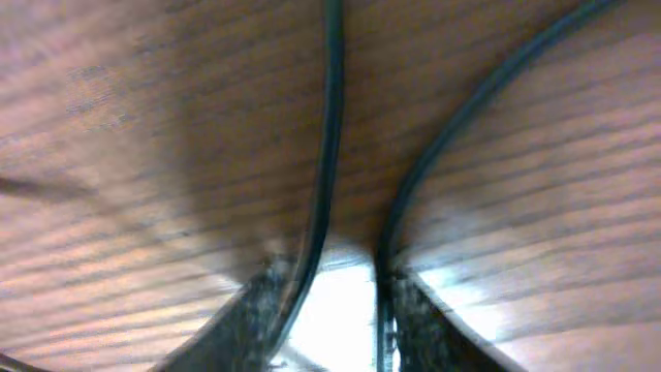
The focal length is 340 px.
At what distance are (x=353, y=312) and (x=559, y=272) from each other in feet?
0.194

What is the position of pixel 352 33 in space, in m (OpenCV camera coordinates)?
(0.006, -0.035, 0.077)

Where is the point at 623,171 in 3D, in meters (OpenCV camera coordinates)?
(0.074, -0.003, 0.083)

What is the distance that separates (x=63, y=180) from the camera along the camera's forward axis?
9.3 centimetres

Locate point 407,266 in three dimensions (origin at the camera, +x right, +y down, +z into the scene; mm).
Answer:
(23, 23, 95)

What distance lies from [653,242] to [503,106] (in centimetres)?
5.6

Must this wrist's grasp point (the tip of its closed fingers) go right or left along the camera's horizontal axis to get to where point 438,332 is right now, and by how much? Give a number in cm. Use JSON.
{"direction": "right", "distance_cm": 2.1}

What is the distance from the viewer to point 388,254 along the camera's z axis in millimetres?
94

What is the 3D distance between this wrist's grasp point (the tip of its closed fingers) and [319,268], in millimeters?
11

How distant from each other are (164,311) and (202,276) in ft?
0.064

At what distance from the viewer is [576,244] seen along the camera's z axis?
0.090m

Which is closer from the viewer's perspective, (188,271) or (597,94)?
(597,94)

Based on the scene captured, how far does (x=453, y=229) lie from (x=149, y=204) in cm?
8.5

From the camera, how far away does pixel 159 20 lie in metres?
0.079

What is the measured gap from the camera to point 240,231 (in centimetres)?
9.5

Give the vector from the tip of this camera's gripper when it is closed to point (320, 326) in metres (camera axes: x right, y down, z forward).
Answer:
(-0.002, 0.009, 0.009)

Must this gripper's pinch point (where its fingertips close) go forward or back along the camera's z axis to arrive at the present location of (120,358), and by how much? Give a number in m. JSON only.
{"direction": "forward", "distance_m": 0.019}

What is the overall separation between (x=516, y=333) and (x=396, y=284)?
4.7 cm

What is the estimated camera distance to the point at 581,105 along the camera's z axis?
0.258ft

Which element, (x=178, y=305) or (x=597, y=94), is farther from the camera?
(x=178, y=305)

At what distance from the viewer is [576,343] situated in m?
0.100

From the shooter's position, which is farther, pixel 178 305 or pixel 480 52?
pixel 178 305

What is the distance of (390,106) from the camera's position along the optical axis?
0.082 meters

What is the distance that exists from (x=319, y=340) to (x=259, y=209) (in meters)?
0.047

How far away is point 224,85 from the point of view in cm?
8.2
